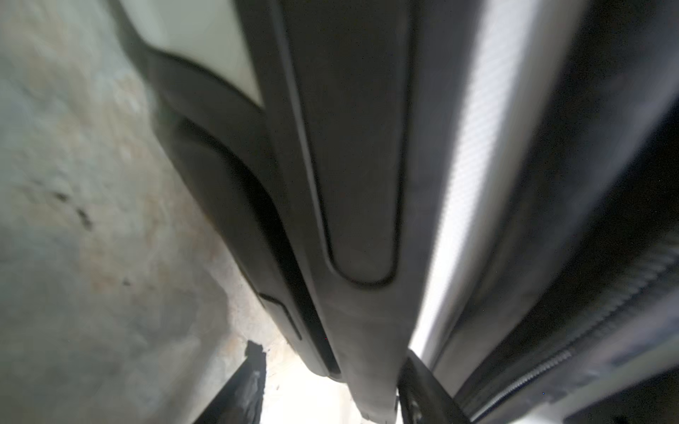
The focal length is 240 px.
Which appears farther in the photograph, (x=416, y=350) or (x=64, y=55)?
(x=416, y=350)

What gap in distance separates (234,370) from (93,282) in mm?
72

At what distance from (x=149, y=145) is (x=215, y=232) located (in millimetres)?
35

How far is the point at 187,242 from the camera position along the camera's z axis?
0.262ft

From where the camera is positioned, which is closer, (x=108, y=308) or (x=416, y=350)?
(x=108, y=308)

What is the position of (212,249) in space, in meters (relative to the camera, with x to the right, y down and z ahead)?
(-0.044, 0.009, 0.091)

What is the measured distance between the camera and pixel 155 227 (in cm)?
6.9

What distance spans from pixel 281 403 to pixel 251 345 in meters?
0.063

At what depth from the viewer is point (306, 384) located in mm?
194

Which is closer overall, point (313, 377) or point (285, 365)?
point (285, 365)

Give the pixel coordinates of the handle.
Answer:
(349, 147)

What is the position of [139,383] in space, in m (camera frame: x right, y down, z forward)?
(-0.054, 0.042, 0.067)

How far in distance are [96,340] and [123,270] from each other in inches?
0.62

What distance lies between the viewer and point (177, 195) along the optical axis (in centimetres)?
7.5

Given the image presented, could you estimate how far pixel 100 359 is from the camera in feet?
0.190

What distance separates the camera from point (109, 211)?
2.29 inches

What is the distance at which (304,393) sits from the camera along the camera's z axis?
19.1cm

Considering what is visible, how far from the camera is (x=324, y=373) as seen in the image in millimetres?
113
